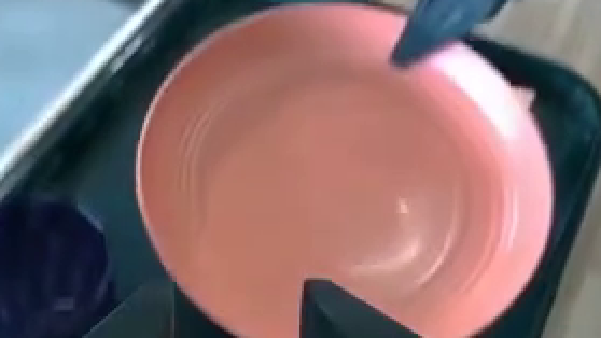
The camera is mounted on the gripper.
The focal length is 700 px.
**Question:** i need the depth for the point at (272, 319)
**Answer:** 41.7cm from the camera.

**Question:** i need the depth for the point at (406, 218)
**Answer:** 47.7cm from the camera.

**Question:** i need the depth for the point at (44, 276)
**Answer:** 40.1cm from the camera.

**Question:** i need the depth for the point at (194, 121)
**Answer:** 47.1cm from the camera.

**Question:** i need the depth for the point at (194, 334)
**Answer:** 44.1cm from the camera.

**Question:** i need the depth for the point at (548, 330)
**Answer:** 46.8cm from the camera.

